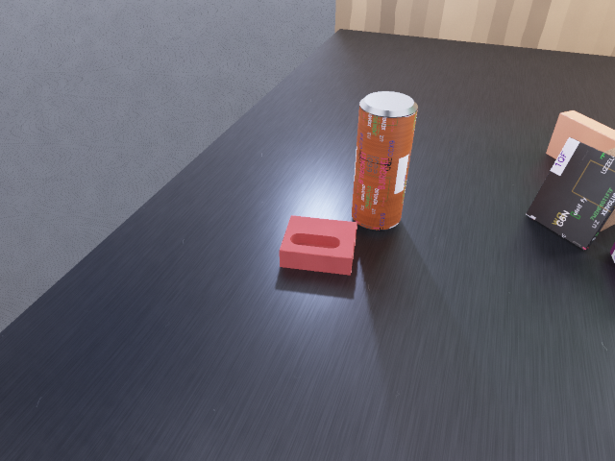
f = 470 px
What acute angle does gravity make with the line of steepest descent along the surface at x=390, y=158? 0 deg
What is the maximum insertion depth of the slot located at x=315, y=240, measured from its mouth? 1.2 cm
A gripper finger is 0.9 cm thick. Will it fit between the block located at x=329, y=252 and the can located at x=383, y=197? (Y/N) Y
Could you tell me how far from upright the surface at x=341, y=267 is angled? 0 deg
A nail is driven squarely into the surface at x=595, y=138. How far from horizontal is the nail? 0 deg
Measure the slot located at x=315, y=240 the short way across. 1.8 cm
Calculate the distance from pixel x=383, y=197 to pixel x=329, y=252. 8.1 cm
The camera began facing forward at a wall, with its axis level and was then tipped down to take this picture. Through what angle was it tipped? 38 deg
